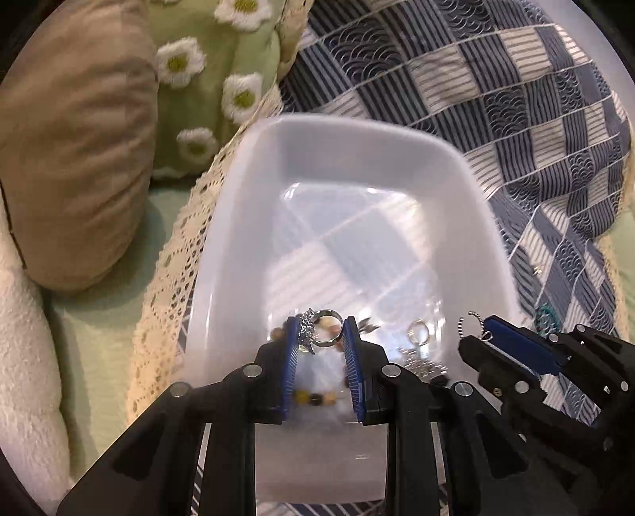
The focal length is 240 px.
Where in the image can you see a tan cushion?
(76, 159)

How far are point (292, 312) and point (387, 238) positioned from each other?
0.375ft

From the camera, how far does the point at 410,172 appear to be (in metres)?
0.234

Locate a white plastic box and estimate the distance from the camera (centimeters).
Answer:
[238, 222], 15.1 centimeters

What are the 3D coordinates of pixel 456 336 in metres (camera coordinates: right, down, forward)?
(0.118, 0.062, 0.178)

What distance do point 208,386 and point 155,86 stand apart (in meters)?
0.154

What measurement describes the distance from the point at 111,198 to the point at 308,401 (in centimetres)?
18.5

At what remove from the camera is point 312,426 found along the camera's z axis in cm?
15.4

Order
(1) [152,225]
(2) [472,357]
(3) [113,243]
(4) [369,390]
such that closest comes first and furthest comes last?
(4) [369,390]
(2) [472,357]
(3) [113,243]
(1) [152,225]

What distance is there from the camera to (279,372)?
8.1cm

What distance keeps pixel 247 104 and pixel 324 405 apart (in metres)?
0.244

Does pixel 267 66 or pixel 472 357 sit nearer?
pixel 472 357

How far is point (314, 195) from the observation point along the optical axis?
0.243m

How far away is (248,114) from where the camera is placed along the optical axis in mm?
171

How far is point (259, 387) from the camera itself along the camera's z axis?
7.4cm

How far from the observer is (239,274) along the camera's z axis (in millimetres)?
151

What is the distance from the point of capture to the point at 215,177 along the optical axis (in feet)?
0.565

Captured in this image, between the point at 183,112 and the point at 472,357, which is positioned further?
the point at 183,112

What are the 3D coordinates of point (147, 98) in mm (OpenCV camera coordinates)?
(-91, -88, 84)

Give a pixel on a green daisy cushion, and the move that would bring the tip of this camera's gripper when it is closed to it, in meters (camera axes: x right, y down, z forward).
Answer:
(210, 72), offset (-0.083, -0.186, 0.004)
